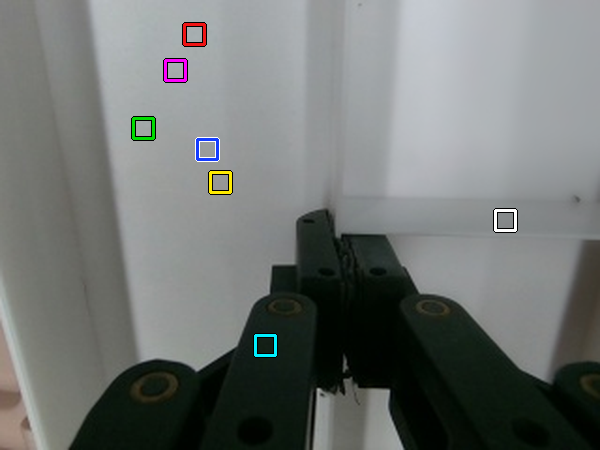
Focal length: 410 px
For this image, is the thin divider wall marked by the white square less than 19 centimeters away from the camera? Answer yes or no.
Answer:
yes
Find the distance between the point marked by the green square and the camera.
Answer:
approximately 11.0 centimeters
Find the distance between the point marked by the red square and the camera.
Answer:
approximately 10.0 centimeters
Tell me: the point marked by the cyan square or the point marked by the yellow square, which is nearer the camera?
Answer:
the point marked by the cyan square
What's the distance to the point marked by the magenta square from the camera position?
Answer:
approximately 10.4 centimeters
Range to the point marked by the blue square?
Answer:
approximately 11.0 centimeters
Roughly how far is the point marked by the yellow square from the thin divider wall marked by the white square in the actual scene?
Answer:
approximately 7.3 centimeters
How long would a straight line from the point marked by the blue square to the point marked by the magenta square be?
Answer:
approximately 2.1 centimeters
